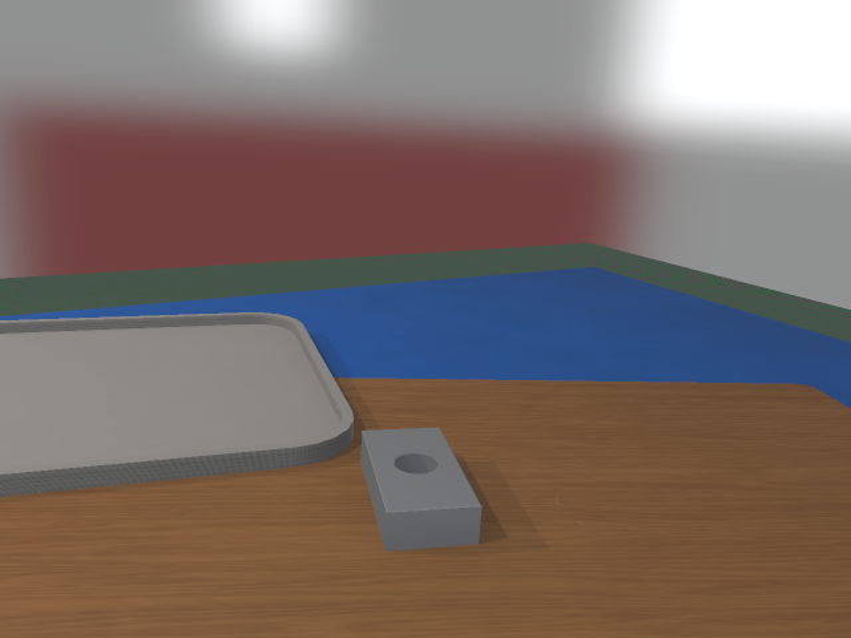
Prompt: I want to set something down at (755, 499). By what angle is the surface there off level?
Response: 0°

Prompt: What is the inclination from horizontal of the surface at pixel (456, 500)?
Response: 1°

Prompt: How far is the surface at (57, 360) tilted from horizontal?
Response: 0°

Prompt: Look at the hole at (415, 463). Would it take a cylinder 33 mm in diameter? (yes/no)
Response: No

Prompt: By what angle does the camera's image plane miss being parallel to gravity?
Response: 16°

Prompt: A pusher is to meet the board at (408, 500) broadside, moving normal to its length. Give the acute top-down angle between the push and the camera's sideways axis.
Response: 13°

